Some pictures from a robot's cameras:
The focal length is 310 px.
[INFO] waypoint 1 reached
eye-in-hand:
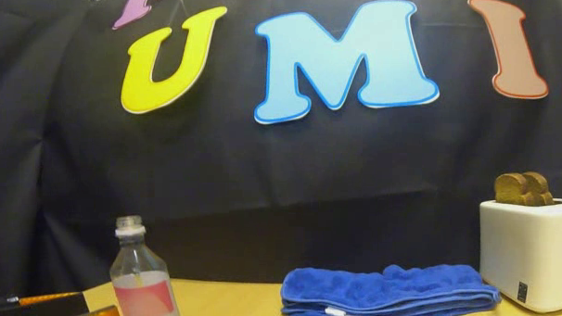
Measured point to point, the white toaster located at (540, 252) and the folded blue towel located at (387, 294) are 23.4 cm apart.
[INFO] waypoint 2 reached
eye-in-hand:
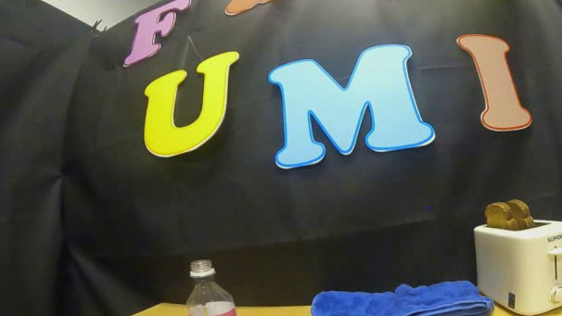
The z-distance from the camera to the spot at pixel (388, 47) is 69.0 cm.
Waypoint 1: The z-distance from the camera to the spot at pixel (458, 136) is 49.2 cm.
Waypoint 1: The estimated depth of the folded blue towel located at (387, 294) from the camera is 36.8 cm.
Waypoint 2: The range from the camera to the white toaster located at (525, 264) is 31.0 cm.
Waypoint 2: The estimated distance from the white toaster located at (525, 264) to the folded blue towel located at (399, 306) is 25.0 cm.
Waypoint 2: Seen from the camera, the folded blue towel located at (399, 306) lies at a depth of 44.7 cm.
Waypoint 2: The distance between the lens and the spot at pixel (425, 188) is 58.5 cm.
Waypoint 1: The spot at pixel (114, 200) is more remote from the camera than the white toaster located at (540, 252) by 46.2 cm.
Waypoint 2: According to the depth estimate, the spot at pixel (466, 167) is 56.8 cm from the camera.
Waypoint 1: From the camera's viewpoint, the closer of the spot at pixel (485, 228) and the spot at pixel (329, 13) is the spot at pixel (485, 228).
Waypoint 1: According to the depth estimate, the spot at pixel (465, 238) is 46.2 cm from the camera.
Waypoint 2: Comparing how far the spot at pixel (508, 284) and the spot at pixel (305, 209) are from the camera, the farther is the spot at pixel (305, 209).
